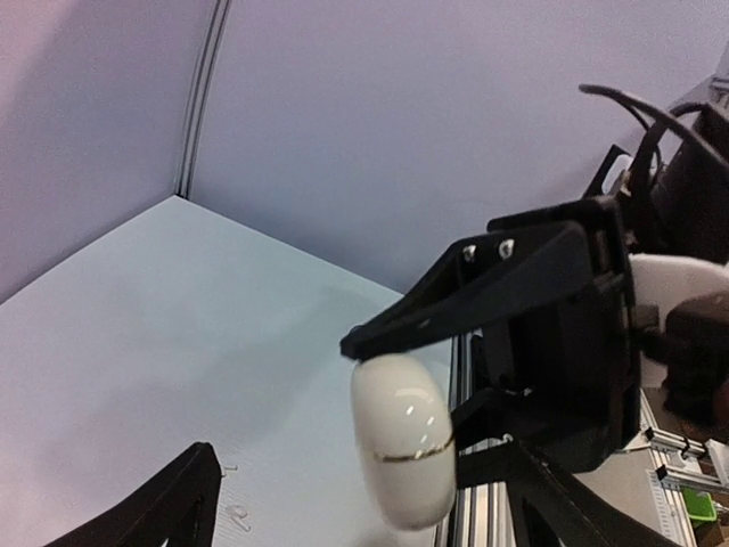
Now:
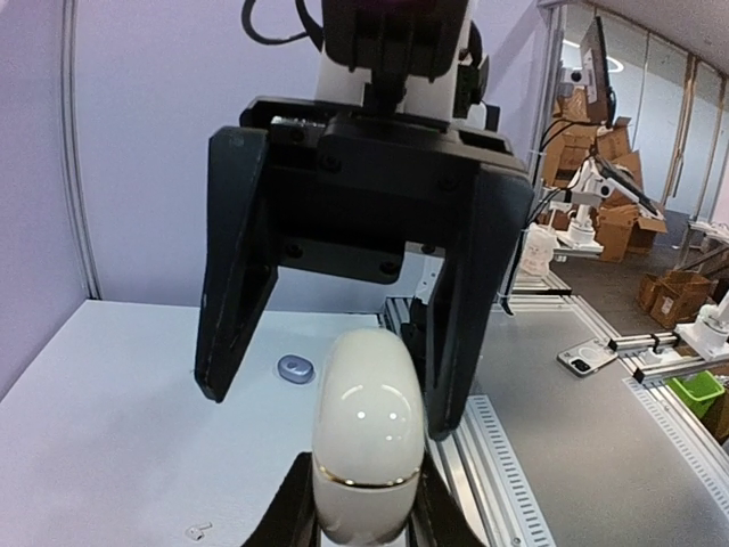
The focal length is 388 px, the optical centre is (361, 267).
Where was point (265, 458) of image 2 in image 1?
[311, 420]
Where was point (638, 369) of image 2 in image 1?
[663, 466]
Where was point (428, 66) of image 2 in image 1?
moved
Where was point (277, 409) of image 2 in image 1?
[336, 375]
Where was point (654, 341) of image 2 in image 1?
[685, 445]
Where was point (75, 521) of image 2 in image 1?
[96, 415]
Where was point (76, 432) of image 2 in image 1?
[126, 325]
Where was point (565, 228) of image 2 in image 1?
hidden
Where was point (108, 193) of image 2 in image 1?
[235, 101]
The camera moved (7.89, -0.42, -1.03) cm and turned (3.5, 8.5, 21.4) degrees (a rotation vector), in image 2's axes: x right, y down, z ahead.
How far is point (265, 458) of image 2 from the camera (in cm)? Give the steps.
In image 1: (311, 420)
Lens distortion: too large to triangulate
Estimated depth ≈ 48.1 cm
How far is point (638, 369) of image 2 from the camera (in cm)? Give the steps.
In image 1: (663, 466)
Lens distortion: too large to triangulate
Estimated depth ≈ 67.0 cm
